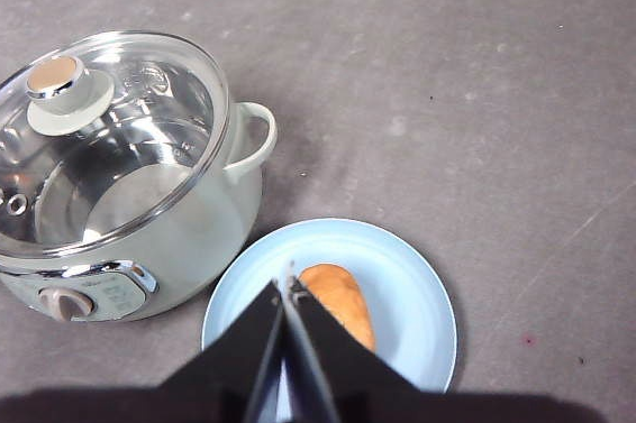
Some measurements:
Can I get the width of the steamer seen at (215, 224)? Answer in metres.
0.235 metres
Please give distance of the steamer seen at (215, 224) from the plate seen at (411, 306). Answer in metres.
0.177 metres
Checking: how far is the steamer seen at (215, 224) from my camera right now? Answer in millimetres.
412 millimetres
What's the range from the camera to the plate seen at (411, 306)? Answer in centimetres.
42.3 centimetres
